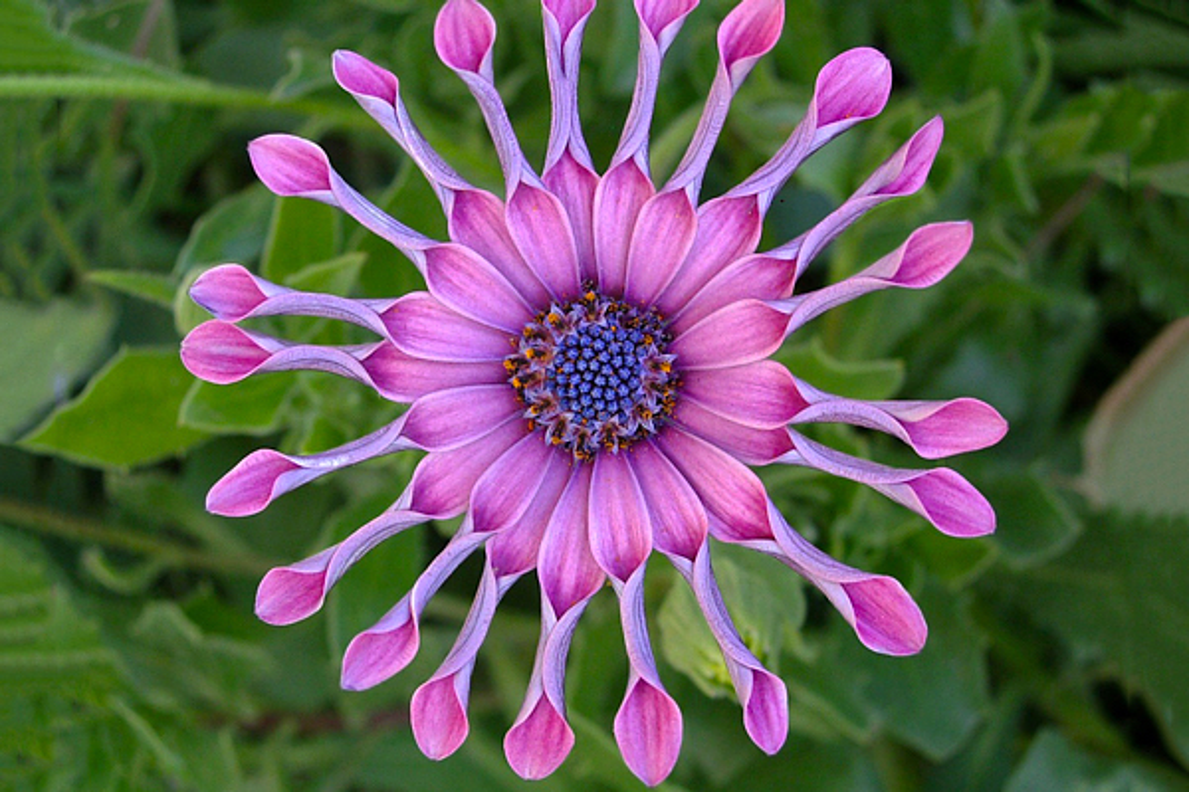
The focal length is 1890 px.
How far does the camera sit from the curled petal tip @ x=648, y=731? 135 millimetres or so.
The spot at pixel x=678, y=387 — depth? The depth is 152 millimetres.
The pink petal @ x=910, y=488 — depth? 133 millimetres.
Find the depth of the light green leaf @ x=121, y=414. 171 millimetres, roughly.
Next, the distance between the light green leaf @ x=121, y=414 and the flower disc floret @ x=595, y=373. 47 millimetres
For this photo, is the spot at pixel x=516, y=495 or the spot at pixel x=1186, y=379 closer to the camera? The spot at pixel x=516, y=495 is closest.
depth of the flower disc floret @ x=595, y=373 Estimated at 152 millimetres.
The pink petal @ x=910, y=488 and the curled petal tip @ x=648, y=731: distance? About 25 millimetres, straight-line.
